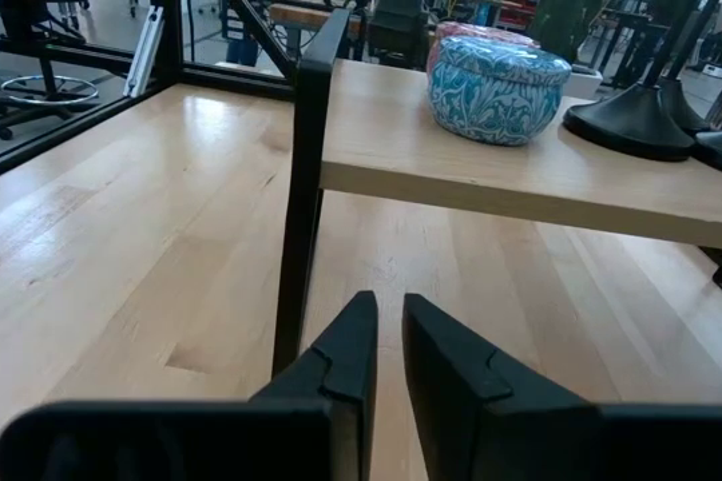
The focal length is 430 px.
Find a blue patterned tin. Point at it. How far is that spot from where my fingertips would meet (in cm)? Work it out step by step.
Where the fingertips would meet: at (395, 313), depth ≈ 10.9 cm
Blue patterned tin: at (498, 80), depth ≈ 18.4 cm
Forward = object depth - fingertip depth = 18.4 - 10.9 = 7.5 cm
Right of the fingertips ≈ 5.1 cm
Down from the fingertips ≈ -8.7 cm
Total distance = √(forward² + right² + down²) = √(7.5² + 5.1² + (-8.7)²) = 12.6 cm
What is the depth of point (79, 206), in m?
0.36
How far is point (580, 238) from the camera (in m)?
0.45
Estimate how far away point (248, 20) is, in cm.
64.2
